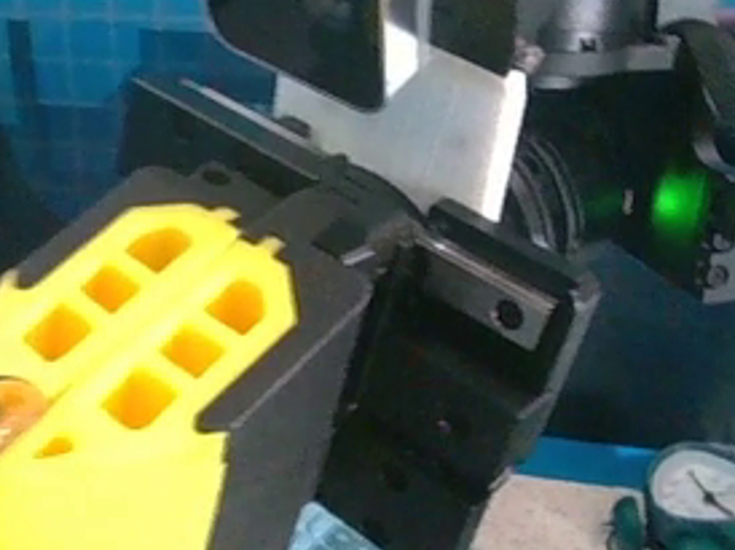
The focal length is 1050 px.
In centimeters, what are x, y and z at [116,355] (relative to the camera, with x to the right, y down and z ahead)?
(-4.0, 1.3, 16.3)

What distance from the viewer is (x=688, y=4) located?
0.263 meters

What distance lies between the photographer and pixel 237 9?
18.1cm

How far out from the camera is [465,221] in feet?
0.644

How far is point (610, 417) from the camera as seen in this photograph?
80.3cm

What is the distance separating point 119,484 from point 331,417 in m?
0.044

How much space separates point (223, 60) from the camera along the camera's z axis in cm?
73.5

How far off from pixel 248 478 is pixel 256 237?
0.040 meters

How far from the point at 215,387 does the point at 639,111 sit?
0.539ft

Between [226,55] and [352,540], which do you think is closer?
[352,540]

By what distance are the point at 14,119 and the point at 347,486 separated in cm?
65.6

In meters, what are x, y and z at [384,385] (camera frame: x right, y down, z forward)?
(0.003, 0.021, 0.203)

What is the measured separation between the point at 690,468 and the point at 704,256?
0.467 meters

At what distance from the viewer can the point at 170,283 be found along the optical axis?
0.172m

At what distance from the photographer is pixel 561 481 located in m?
0.762

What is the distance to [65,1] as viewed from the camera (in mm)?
735

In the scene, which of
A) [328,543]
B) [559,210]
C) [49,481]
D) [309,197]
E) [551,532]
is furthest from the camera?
[551,532]

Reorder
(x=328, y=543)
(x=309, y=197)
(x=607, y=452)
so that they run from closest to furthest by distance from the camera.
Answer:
(x=309, y=197) < (x=328, y=543) < (x=607, y=452)

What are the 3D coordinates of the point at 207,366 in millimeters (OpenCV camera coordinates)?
(-26, 14, 168)

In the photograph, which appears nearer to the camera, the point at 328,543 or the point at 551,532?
the point at 328,543

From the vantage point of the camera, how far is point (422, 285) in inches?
7.77

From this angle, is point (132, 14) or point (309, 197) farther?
point (132, 14)

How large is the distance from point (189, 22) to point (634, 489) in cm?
45.1
